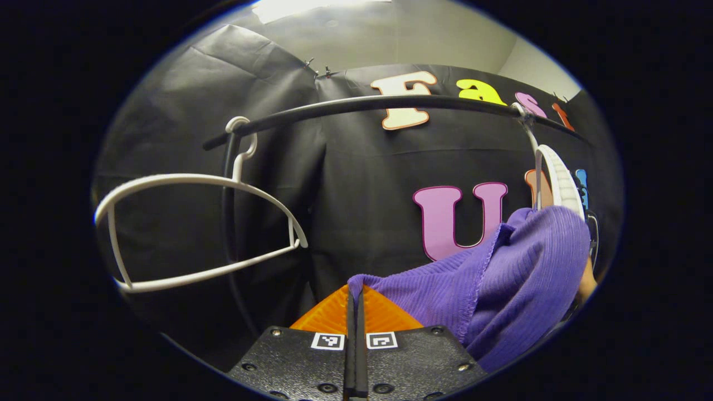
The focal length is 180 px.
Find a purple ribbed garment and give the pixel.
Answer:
[501,279]

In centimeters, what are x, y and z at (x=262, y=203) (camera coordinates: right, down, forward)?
(-19.1, 0.2, 32.7)

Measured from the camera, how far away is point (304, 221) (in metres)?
0.463

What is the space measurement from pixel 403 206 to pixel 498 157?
36.6 centimetres

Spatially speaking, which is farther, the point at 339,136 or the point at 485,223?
the point at 339,136

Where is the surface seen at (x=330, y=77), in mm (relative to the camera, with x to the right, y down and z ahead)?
(-125, -685, 650)

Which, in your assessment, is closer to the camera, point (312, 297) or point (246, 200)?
point (246, 200)

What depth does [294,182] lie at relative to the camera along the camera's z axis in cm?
41.3

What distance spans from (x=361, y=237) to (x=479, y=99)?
71.4 cm

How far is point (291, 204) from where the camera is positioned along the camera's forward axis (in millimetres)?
402

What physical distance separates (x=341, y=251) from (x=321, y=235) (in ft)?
0.246

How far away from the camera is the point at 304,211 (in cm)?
45.9

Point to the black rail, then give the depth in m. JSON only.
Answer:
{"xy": [390, 103], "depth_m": 0.138}

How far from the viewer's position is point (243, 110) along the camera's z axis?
28.4 centimetres

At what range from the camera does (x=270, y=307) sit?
1.019ft

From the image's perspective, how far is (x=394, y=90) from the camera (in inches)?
21.03

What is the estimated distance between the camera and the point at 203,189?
0.675ft

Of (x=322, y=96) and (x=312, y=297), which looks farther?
(x=322, y=96)

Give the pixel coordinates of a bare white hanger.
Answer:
(189, 234)

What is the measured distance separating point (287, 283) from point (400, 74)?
92.4cm
